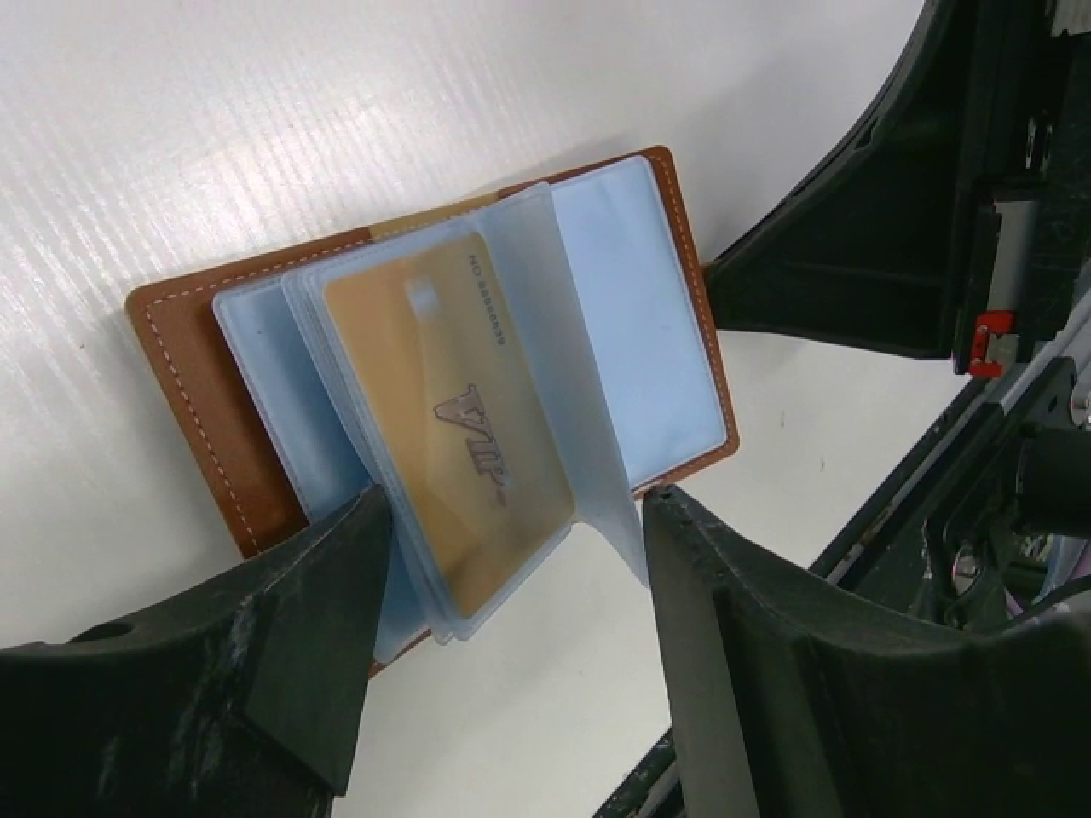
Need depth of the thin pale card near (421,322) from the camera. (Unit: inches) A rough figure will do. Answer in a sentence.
In camera coordinates, the thin pale card near (421,322) has a depth of 6 inches.
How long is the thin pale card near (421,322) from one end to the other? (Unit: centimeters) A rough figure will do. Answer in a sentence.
The actual length of the thin pale card near (421,322) is close to 8 centimeters.
